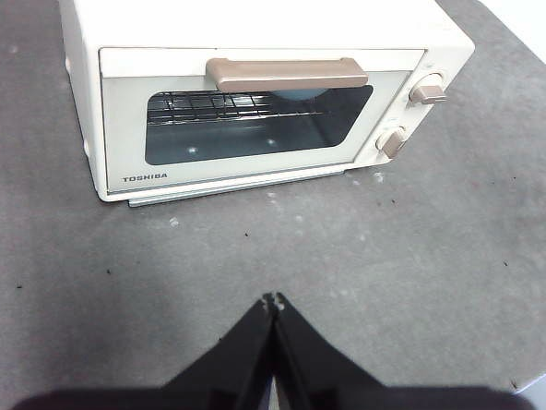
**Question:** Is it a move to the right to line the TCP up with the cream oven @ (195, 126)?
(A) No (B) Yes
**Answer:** (A) No

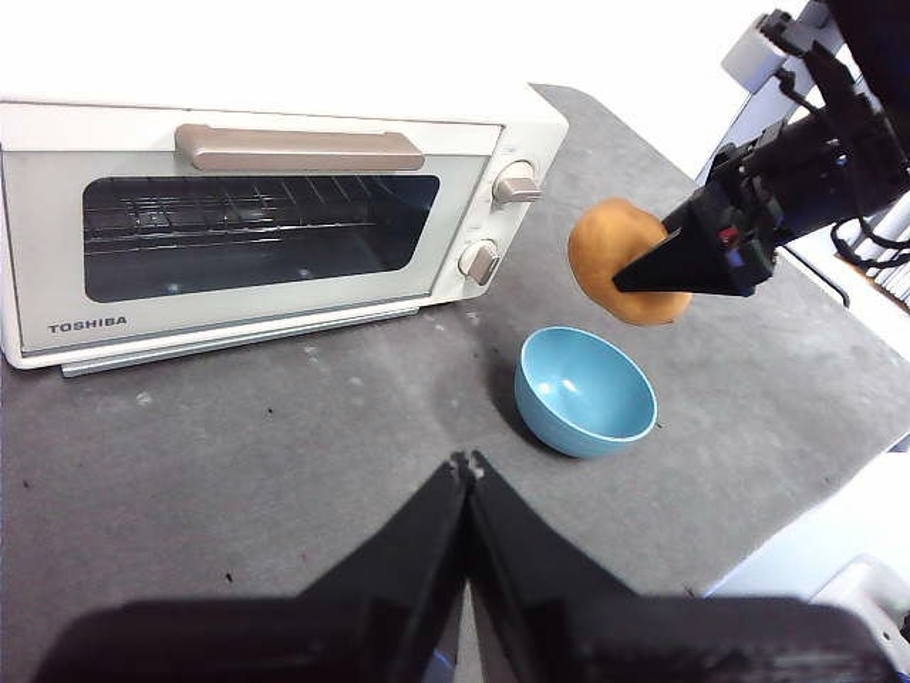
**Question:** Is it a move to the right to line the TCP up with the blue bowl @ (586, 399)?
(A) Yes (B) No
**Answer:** (A) Yes

